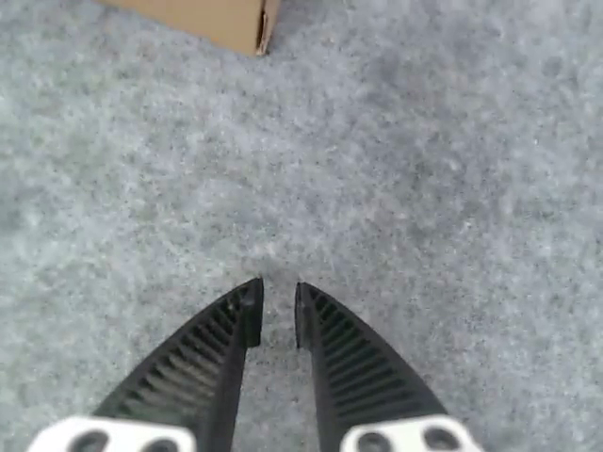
Of the two, the surface at (520, 102) and the surface at (154, 66), the farther is the surface at (520, 102).
The depth at the surface at (21, 172) is 0.122 meters.
From the camera's viewpoint, the farther of the surface at (190, 61) and the surface at (238, 370) is the surface at (190, 61).
From the lens, the surface at (349, 290) is about 0.135 meters away.
The distance from the camera to the surface at (556, 220) comes out to 0.151 meters.
